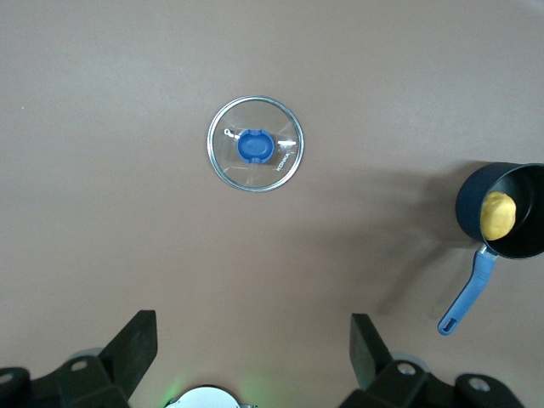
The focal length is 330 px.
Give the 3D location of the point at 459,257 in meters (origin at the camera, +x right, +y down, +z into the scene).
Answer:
(0.376, 0.101, 0.665)

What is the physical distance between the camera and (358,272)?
0.666 meters

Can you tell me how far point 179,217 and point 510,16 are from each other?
689 mm

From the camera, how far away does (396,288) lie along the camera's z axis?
2.220 feet

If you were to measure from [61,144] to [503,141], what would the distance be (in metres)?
0.819

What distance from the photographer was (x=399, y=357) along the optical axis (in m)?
0.713

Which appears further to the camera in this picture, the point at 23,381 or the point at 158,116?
the point at 158,116

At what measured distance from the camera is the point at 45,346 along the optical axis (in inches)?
26.80

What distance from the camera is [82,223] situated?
0.625 meters

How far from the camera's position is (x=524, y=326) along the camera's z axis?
70.6 cm

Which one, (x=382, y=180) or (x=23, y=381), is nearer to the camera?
(x=23, y=381)

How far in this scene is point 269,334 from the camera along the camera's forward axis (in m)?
0.691

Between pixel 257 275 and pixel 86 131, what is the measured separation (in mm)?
417

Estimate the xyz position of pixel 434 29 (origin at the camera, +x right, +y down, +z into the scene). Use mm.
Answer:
(279, -311, 569)

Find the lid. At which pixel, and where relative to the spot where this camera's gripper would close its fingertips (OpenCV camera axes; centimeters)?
[254, 144], offset (-2.3, -16.8, 38.3)

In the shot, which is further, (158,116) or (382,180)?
(382,180)

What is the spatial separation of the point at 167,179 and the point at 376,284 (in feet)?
1.512

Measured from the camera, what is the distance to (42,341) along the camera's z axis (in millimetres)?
678
